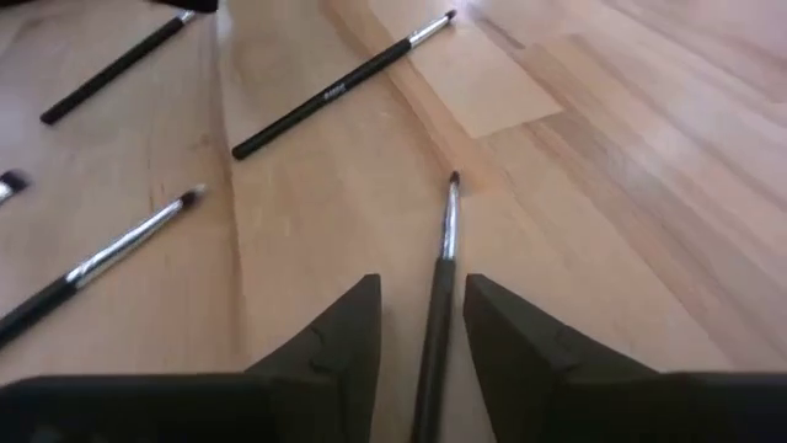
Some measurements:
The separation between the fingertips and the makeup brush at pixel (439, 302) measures 0.9 cm.
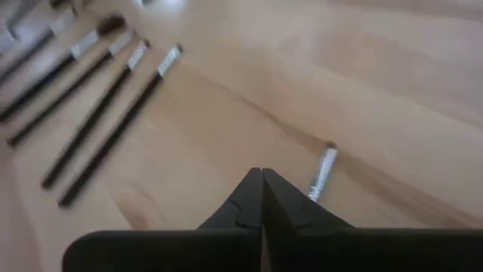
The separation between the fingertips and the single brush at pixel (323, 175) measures 2.6 cm.
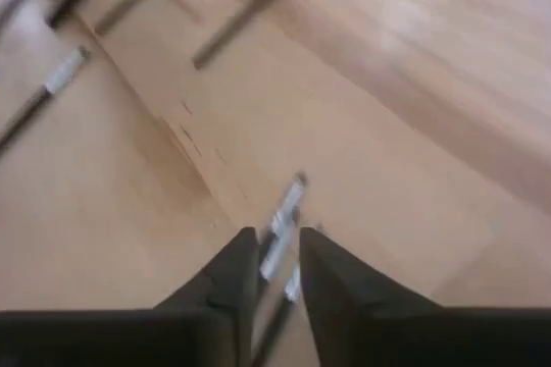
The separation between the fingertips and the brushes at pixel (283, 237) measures 5.4 cm.
